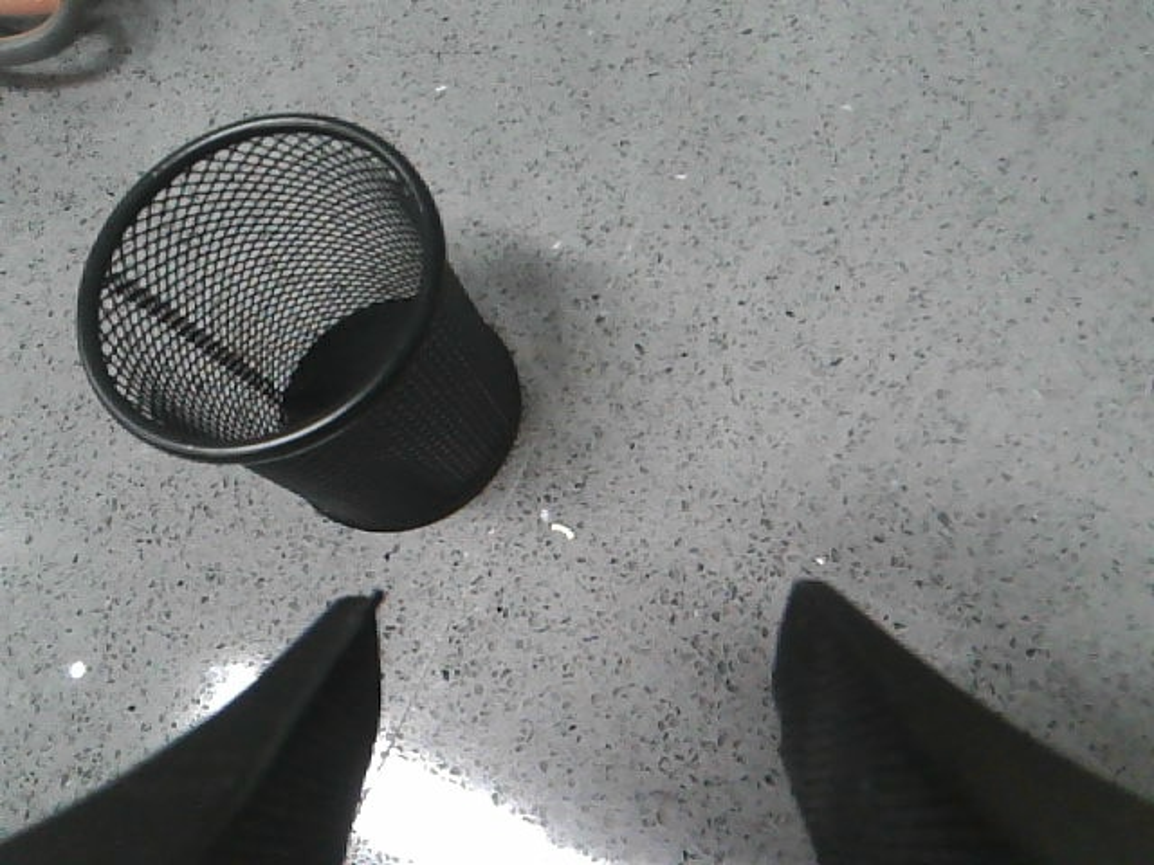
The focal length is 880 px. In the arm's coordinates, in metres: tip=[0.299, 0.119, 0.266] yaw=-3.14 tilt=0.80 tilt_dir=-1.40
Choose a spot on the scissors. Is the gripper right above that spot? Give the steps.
Scissors: at (29, 36)
Spot straight below the gripper: (677, 733)
Gap right in the image ≈ -0.237 m
Gap up in the image ≈ 0.268 m
Image right, in the arm's axes = (cos(yaw), sin(yaw)) = (cos(-3.14), sin(-3.14)) = (-1.000, -0.002)
Image up, in the arm's axes = (-sin(yaw), cos(yaw)) = (0.002, -1.000)
Move = gap right × image right + gap up × image up = -0.237 × (-1.000, -0.002) + 0.268 × (0.002, -1.000) = (0.238, -0.268) m
Goal = tip + move = (0.299, 0.119) + (0.238, -0.268) = (0.537, -0.149) m
Length of the move = √(0.238² + (-0.268)²) = 0.358 m
Lined up (within 0.02 m)? 0.358 ≥ 0.02, so no
